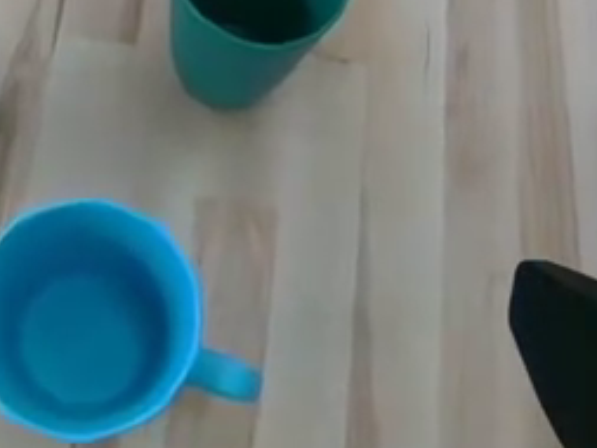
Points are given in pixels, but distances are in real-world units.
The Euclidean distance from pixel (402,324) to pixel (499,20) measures 19.5 cm.
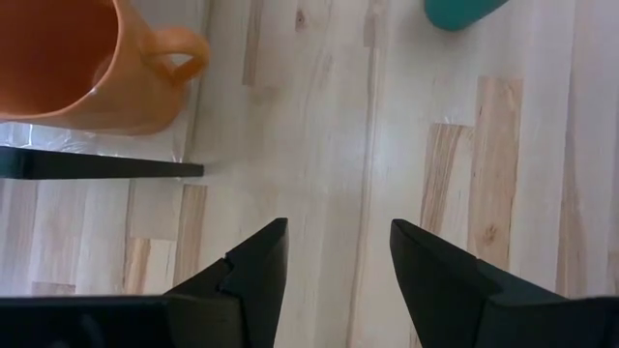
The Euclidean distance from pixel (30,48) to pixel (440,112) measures 30.3 cm.
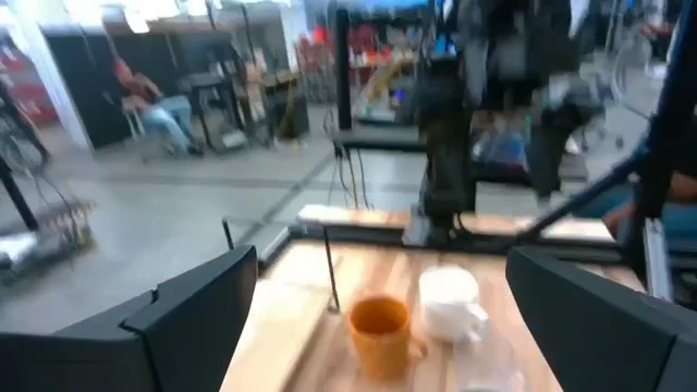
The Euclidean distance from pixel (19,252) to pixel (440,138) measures 320.9 cm.
